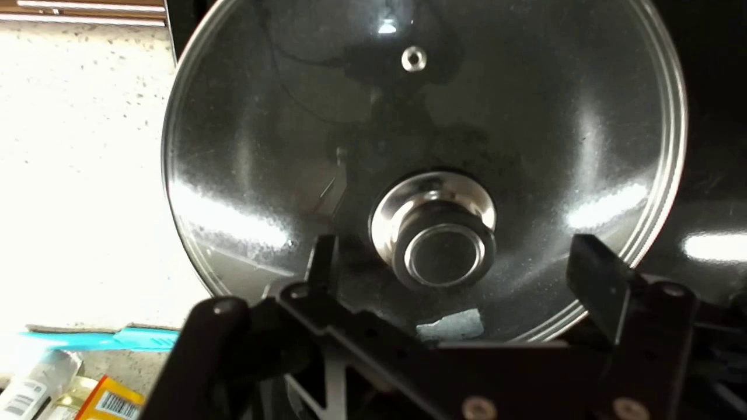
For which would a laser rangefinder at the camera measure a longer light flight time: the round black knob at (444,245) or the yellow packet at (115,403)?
the yellow packet
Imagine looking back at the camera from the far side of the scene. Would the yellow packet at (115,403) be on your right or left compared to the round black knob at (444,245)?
right
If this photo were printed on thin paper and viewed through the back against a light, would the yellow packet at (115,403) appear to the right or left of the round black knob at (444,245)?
right
